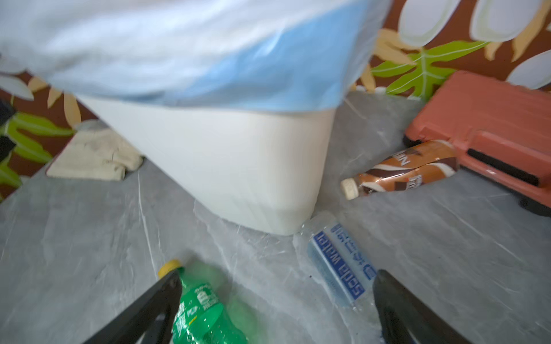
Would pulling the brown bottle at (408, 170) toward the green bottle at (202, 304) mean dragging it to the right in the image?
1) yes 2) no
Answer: 2) no
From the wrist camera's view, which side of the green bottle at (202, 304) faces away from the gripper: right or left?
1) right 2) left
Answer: 2) left
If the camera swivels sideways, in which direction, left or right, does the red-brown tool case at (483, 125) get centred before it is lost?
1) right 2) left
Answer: 1) right
